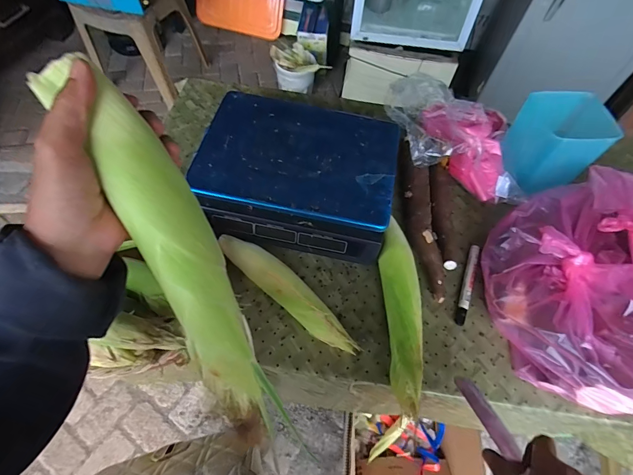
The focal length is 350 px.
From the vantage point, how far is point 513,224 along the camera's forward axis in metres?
0.557

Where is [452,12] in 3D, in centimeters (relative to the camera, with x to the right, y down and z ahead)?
(64.9, -107.5, 168.6)

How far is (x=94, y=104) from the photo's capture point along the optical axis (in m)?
0.219

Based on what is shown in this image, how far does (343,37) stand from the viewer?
6.819 ft

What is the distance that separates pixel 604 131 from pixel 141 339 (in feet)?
2.465

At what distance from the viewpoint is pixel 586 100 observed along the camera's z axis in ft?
2.019

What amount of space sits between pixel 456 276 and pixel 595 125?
34.0 centimetres

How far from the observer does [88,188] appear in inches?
8.77

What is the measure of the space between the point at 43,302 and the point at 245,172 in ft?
1.224

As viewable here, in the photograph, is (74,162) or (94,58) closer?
(74,162)

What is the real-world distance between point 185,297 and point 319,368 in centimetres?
32.3

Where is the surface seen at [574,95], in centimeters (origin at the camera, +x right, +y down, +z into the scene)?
(45.3, -24.9, 62.0)

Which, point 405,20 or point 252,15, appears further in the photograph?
point 252,15

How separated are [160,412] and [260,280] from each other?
898mm

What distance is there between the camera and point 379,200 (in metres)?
0.542

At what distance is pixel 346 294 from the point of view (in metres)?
0.572

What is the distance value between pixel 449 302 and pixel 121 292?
481mm

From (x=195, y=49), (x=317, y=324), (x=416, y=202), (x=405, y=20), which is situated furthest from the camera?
(x=195, y=49)

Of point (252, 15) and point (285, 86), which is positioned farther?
point (252, 15)

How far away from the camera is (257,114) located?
2.038ft

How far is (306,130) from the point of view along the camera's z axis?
23.78 inches

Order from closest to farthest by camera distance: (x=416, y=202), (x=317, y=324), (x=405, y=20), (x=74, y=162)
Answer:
1. (x=74, y=162)
2. (x=317, y=324)
3. (x=416, y=202)
4. (x=405, y=20)

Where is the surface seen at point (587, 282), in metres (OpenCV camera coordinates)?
(0.394, 0.066, 0.513)
